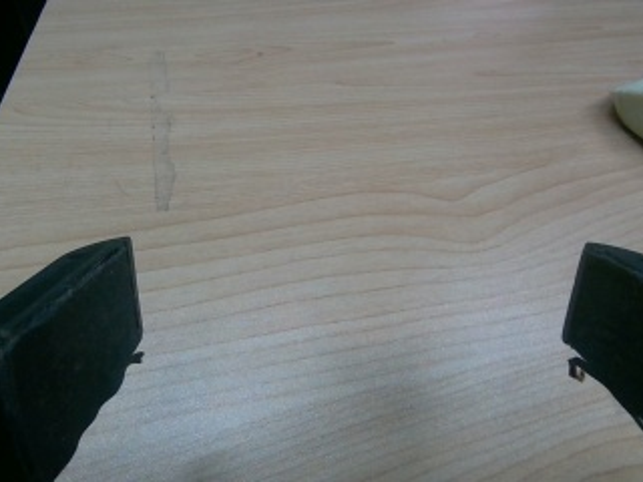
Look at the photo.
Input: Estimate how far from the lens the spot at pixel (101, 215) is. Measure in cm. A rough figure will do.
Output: about 17 centimetres
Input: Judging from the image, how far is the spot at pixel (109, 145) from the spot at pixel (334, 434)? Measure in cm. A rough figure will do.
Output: about 17 centimetres
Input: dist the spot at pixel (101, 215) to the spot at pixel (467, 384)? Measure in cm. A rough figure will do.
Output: about 15 centimetres
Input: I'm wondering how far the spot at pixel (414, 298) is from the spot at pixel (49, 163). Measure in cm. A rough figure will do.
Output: about 17 centimetres
